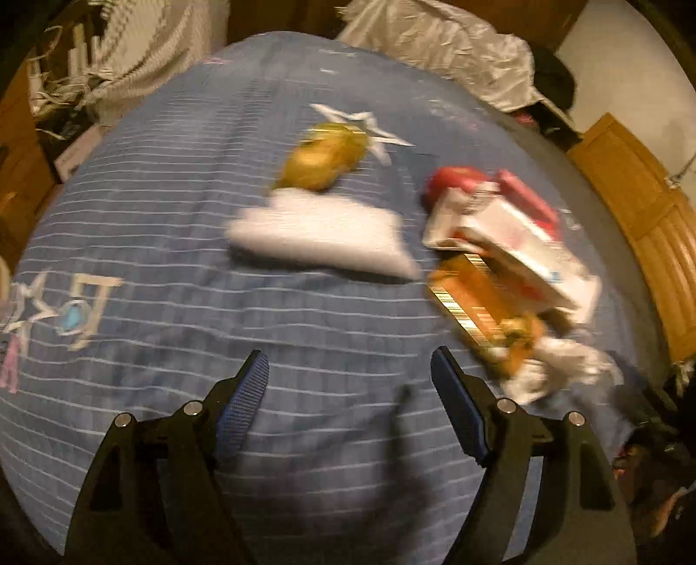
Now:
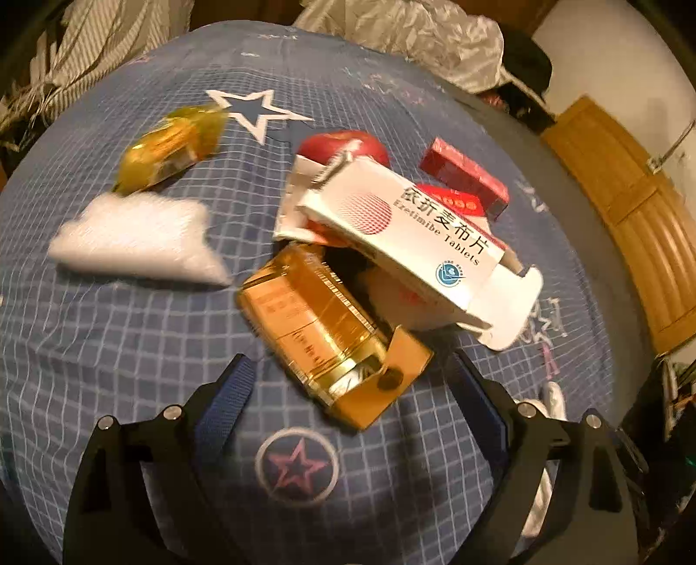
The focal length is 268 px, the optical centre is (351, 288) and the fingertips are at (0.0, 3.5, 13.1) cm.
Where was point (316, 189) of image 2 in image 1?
[471, 215]
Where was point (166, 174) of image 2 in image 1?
[331, 181]
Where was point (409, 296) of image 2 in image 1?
[526, 292]
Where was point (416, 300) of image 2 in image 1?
[531, 296]
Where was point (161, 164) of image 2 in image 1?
[330, 171]
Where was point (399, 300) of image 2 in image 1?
[520, 294]
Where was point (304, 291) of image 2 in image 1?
[472, 288]
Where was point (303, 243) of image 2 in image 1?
[471, 254]
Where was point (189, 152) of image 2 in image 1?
[345, 165]
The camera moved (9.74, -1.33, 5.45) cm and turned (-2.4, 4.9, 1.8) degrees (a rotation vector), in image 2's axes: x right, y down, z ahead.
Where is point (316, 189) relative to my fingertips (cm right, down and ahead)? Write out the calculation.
In image 1: (471, 215)
Lens distortion: too large to triangulate
Depth: about 14.0 cm
Right of the camera: about -1.9 cm
Down from the camera: about -5.5 cm
Offset = (right, down, depth) - fingertips = (-1.9, -5.5, 14.0) - (0.0, 3.5, 13.1) = (-1.9, -9.0, 0.9) cm
Between the fingers? no
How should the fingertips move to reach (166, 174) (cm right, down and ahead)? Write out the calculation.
In image 1: (331, 181)
Lens distortion: too large to triangulate
Depth: about 14.6 cm
Right of the camera: about -13.4 cm
Down from the camera: about -8.3 cm
Offset = (right, down, depth) - fingertips = (-13.4, -8.3, 14.6) - (0.0, 3.5, 13.1) = (-13.4, -11.8, 1.5) cm
Between the fingers? no
